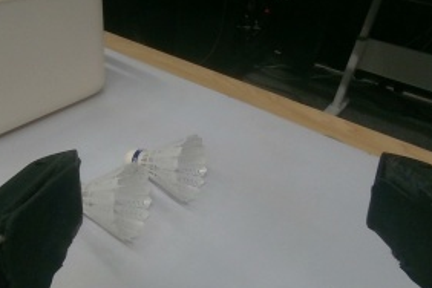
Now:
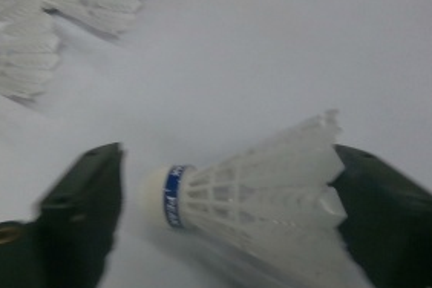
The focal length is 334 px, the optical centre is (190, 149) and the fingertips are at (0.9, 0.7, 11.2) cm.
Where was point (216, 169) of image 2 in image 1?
out of view
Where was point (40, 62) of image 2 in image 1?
[136, 214]
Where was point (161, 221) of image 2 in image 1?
out of view
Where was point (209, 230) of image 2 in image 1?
out of view
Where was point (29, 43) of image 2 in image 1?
[131, 199]
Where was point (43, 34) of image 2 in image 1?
[142, 196]
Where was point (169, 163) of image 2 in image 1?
out of view
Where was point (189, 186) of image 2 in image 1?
out of view
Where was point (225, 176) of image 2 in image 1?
out of view
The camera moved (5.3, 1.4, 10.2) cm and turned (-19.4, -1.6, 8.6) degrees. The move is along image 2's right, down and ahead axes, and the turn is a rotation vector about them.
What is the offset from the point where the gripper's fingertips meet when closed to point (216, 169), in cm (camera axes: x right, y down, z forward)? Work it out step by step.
Match in image 1: out of view, so can't triangulate
Depth by eye ≈ 11.9 cm
Right of the camera = (x - centre x) * depth / focal length = (216 - 190) * 11.9 / 334 = 0.9 cm
Down from the camera = (y - centre y) * depth / focal length = (169 - 149) * 11.9 / 334 = 0.7 cm
Offset = (right, down, depth) - fingertips = (0.9, 0.7, 11.9) - (0.9, 0.7, 11.2) = (0.0, 0.0, 0.7) cm
Would the fingertips close on that exact spot? maybe
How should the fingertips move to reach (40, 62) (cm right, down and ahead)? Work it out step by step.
Match in image 1: (136, 214)
Lens distortion: small
Corrected for the turn = (136, 214) rotated by (19.4, 1.6, -8.6) degrees = (148, 107)
Disparity in x = 148 - 40 = 108 px
Pixels from centre = 148 - 190 = -42 px
Depth = (focal length * move right - pixels from centre * move ahead) / disparity = (334 * 5.3 - (-42) * 10.2) / 108 = (1770.2 - (-428.4)) / 108 = 2198.6 / 108 = 20.4 cm
Right of the camera = (x - centre x) * depth / focal length = (40 - 190) * 20.4 / 334 = -9.2 cm
Down from the camera = (y - centre y) * depth / focal length = (62 - 149) * 20.4 / 334 = -5.3 cm
Offset = (right, down, depth) - fingertips = (-9.2, -5.3, 20.4) - (0.9, 0.7, 11.2) = (-10.1, -6.0, 9.2) cm
Would the fingertips close on that exact spot? no
